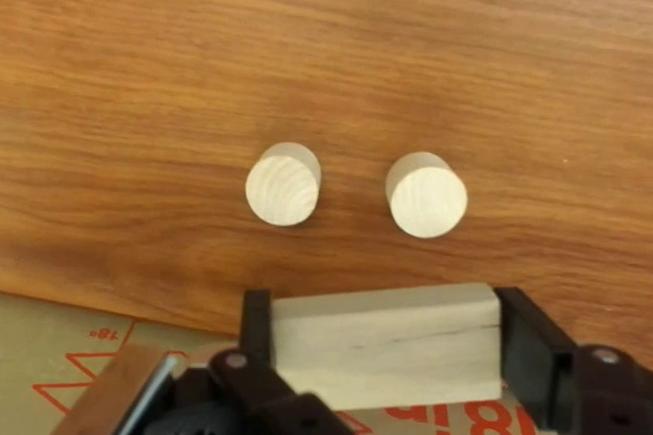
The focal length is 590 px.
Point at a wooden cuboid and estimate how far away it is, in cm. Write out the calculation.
Location: (389, 352)
Edge pixels: (382, 290), (391, 406)
Size in the image = sqrt((391 - 382)**2 + (406 - 290)**2) = 116 px
Real size ~ 3.2 cm
Depth = focal length * real size / size in the image = 590 * 3.2 / 116 = 16.3 cm
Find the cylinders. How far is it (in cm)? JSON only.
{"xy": [283, 188], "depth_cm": 23.5}
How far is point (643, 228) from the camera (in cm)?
25.6
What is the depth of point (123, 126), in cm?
26.5
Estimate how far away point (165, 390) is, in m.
0.114
